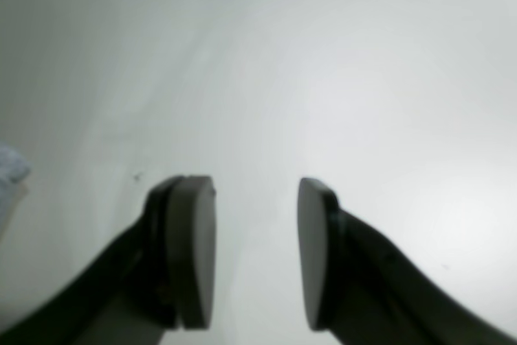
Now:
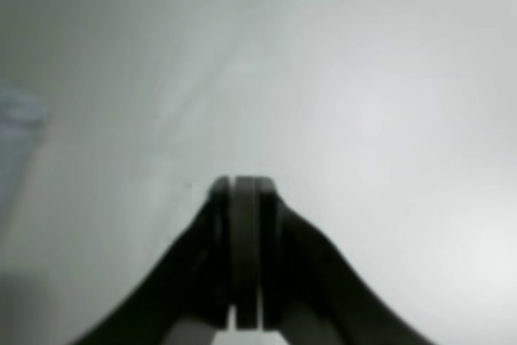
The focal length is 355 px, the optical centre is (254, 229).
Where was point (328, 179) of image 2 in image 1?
[264, 159]
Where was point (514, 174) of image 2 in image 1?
[435, 144]
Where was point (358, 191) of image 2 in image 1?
[293, 169]
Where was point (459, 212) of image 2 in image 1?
[386, 182]
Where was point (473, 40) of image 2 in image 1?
[394, 22]
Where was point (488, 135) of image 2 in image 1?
[411, 110]
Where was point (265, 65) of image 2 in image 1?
[199, 54]
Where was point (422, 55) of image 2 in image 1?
[347, 38]
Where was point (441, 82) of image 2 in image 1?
[366, 63]
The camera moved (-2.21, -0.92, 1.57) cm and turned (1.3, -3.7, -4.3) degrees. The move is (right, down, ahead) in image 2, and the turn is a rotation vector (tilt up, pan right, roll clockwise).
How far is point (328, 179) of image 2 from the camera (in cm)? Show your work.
Same point in image 1: (264, 159)
Lens distortion: small
With the camera's turn undone = (264, 159) rotated by (-1.3, 3.7, 4.3) degrees = (292, 169)
Disparity in x = 292 − 328 = -36 px
Pixels from centre = 292 − 254 = 38 px
Depth = (focal length × move right − pixels from centre × move ahead) / disparity = (355 × (-2.21) − 38 × 1.57) / (-36) = (-784.55 − 59.66) / (-36) = -844.21 / (-36) = 23.5 cm
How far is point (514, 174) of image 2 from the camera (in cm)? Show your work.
Same point in image 1: (435, 144)
Lens distortion: small
With the camera's turn undone = (435, 144) rotated by (-1.3, 3.7, 4.3) degrees = (470, 165)
Disparity in x = 470 − 514 = -44 px
Pixels from centre = 470 − 254 = 216 px
Depth = (focal length × move right − pixels from centre × move ahead) / disparity = (355 × (-2.21) − 216 × 1.57) / (-44) = (-784.55 − 339.12) / (-44) = -1123.67 / (-44) = 25.5 cm
